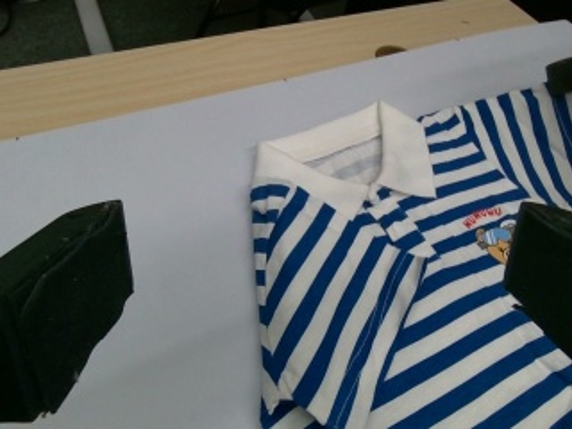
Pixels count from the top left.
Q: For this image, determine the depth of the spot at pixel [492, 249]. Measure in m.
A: 0.257
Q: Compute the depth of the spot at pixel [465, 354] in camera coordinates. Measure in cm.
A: 21.5
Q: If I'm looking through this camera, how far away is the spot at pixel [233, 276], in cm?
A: 22.2
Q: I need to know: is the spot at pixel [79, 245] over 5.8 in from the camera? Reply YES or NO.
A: NO
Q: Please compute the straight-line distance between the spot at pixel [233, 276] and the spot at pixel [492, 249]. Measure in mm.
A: 172
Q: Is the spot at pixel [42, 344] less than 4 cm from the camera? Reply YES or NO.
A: NO
